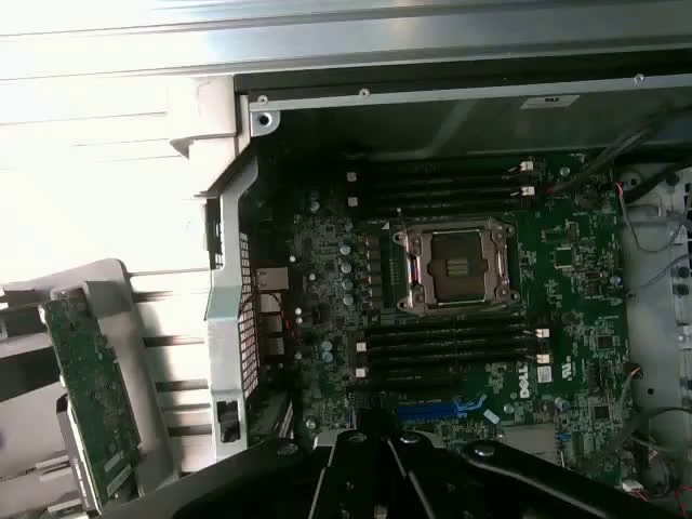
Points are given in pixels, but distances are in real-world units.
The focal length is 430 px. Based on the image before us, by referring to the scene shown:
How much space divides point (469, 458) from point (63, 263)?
1.281ft

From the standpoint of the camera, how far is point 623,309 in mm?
357

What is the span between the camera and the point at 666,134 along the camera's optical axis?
334mm

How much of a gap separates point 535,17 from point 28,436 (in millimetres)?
567

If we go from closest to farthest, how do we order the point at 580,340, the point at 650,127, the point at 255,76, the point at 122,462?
the point at 255,76 → the point at 650,127 → the point at 122,462 → the point at 580,340

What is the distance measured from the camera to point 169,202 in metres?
0.372

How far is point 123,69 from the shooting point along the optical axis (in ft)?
1.229

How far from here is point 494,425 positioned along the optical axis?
353 mm

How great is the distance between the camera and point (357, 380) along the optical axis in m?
0.351

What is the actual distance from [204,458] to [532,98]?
0.368 metres

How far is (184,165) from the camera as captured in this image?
0.373 m

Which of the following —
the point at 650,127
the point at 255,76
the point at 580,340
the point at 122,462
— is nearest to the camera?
the point at 255,76

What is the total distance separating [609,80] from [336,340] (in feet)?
0.829

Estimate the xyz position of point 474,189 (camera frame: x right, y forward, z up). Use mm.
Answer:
(108, 356, 63)

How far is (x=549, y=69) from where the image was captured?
0.221 metres

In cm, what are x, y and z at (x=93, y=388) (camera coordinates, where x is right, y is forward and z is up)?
(-18.6, 31.2, -9.2)

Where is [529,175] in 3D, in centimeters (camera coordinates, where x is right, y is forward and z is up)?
(15.0, 34.5, 7.3)

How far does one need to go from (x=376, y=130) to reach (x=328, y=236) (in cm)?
10.5

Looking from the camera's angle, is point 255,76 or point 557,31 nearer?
point 255,76

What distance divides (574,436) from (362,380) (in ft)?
0.608

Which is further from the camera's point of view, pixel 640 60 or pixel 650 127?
pixel 650 127

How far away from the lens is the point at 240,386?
8.00 inches
